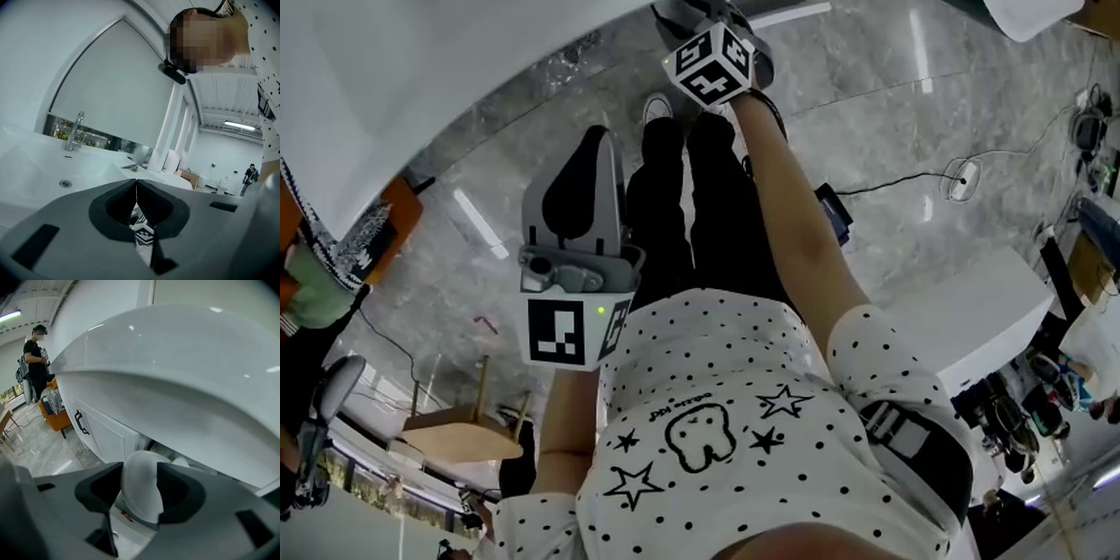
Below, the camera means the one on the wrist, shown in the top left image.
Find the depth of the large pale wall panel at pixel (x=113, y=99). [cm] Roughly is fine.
It's 79cm away.

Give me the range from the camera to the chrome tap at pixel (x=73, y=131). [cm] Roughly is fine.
The camera is 42cm from the chrome tap at pixel (x=73, y=131).

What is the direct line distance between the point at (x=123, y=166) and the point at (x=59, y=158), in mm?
approx 417mm

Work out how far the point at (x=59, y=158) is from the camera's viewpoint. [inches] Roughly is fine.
The depth is 14in.

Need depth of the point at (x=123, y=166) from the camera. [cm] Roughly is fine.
It's roughly 57cm from the lens.

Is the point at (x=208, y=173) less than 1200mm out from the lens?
No

